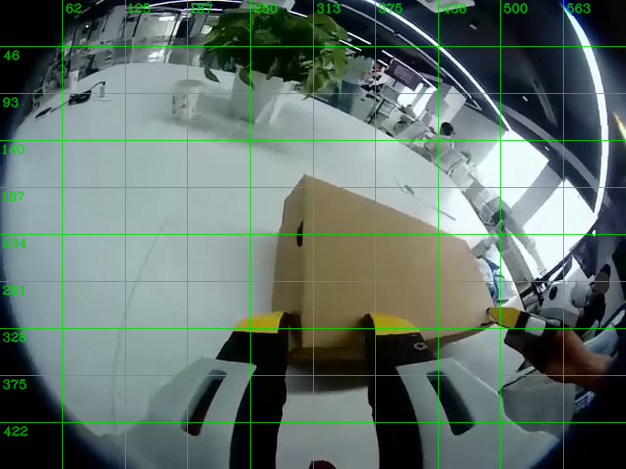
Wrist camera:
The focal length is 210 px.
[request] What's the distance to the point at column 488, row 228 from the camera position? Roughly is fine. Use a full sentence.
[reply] The point at column 488, row 228 is at a depth of 328 centimeters.
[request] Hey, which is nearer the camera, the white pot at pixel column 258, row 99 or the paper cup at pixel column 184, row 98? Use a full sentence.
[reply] Between the white pot at pixel column 258, row 99 and the paper cup at pixel column 184, row 98, the one that comes first in depth is the paper cup.
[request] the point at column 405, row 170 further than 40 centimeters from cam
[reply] yep
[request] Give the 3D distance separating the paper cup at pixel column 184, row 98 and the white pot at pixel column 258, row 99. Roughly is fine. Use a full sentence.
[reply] Measured in 3D, the distance from the paper cup at pixel column 184, row 98 to the white pot at pixel column 258, row 99 is 17 centimeters.
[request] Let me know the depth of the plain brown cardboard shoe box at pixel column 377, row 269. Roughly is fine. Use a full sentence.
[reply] From the lens, the plain brown cardboard shoe box at pixel column 377, row 269 is about 15 centimeters away.
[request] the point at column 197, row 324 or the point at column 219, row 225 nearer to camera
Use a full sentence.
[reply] The point at column 197, row 324 and the point at column 219, row 225 differ in depth, and the closer of them is the point at column 197, row 324.
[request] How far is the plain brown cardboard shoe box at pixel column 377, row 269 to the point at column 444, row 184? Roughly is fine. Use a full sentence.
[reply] The point at column 444, row 184 lies at a distance from the plain brown cardboard shoe box at pixel column 377, row 269 of about 101 centimeters.
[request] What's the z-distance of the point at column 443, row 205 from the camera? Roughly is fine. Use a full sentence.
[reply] Relative to the camera, the point at column 443, row 205 sits at a depth of 66 centimeters.
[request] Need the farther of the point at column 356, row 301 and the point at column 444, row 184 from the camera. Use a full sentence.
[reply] When the point at column 356, row 301 and the point at column 444, row 184 are compared by camera distance, the farther is the point at column 444, row 184.
